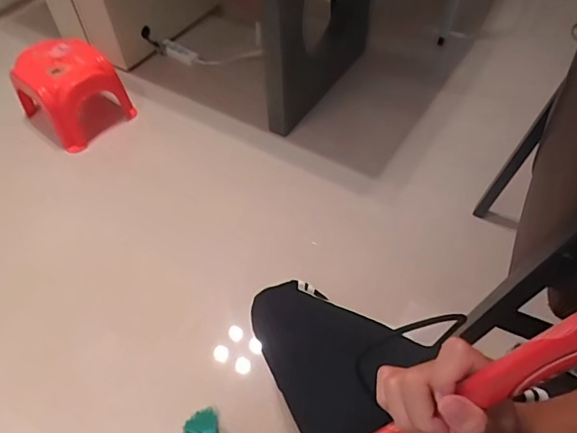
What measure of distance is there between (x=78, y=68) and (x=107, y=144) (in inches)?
11.57

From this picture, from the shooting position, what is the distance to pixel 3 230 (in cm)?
164.6

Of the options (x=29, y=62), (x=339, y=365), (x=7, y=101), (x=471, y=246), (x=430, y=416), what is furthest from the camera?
(x=7, y=101)

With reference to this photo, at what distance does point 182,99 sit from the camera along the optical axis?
1.858 metres

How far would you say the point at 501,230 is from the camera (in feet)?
4.321

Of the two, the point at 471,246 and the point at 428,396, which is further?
the point at 471,246

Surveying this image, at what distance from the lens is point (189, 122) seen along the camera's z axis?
5.482ft

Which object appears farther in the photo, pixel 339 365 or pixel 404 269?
pixel 404 269

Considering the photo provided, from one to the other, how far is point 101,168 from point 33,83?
38.3cm

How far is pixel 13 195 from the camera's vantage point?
166.1 centimetres

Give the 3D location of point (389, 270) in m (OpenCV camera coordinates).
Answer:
(0.327, 0.173, 1.476)

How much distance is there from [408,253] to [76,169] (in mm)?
1191

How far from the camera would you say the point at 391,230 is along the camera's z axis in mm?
1410

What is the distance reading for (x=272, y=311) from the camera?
63.0cm

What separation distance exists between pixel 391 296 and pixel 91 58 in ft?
4.495

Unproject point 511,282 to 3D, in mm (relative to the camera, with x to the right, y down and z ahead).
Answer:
(311, 91, 641)

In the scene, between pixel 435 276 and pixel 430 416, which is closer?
pixel 430 416

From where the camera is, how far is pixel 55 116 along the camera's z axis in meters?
1.601

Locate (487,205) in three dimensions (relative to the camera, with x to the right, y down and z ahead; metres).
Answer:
(0.529, -0.030, 1.220)

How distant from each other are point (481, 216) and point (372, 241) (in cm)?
33.7

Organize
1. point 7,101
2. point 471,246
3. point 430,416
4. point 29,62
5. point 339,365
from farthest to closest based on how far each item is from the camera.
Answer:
point 7,101 > point 29,62 > point 471,246 > point 339,365 > point 430,416

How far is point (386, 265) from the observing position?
4.833 feet

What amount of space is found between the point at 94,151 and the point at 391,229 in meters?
1.081
